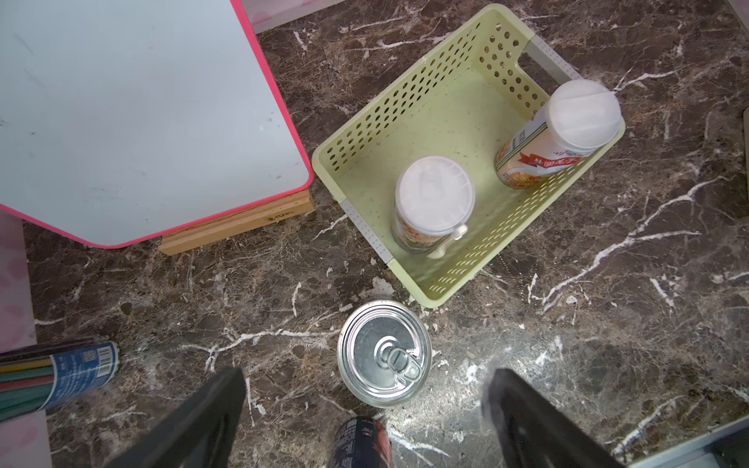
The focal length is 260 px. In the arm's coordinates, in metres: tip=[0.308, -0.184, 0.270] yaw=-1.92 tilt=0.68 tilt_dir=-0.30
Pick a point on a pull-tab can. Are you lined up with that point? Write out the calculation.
Pull-tab can: at (383, 358)
Where the gripper would land, going straight down: (371, 328)
Error right in the image ~ 0.010 m
Error up in the image ~ -0.025 m
Image right, in the arm's axes = (cos(yaw), sin(yaw)) = (cos(-1.92), sin(-1.92)) = (-0.342, -0.940)
Image up, in the arm's axes = (-sin(yaw), cos(yaw)) = (0.940, -0.342)
Move = error right * image right + error up * image up = 0.010 * (-0.342, -0.940) + (-0.025) * (0.940, -0.342) = (-0.027, -0.001) m
New position = tip + move = (0.308, -0.184) + (-0.027, -0.001) = (0.281, -0.185) m
Length of the move = sqrt((-0.027)**2 + (-0.001)**2) = 0.027 m
Lined up (within 0.02 m)? 0.027 >= 0.02, so no
